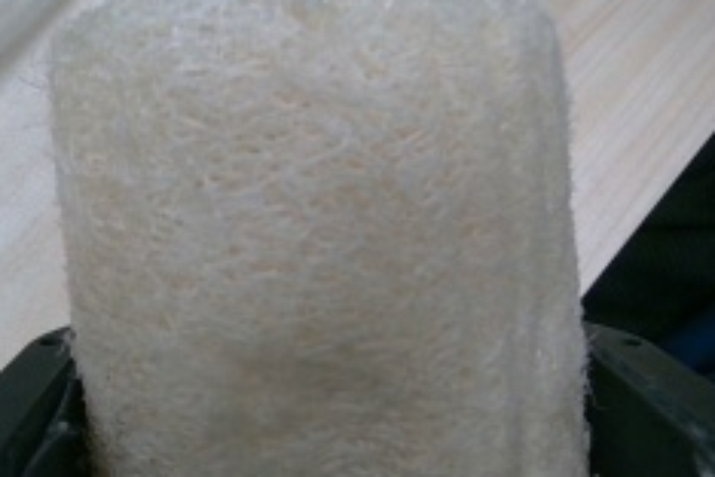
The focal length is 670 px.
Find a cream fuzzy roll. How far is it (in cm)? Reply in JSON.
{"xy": [310, 114], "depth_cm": 5.9}
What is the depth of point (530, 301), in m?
0.070
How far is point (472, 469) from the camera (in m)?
0.069
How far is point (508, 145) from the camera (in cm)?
6.5
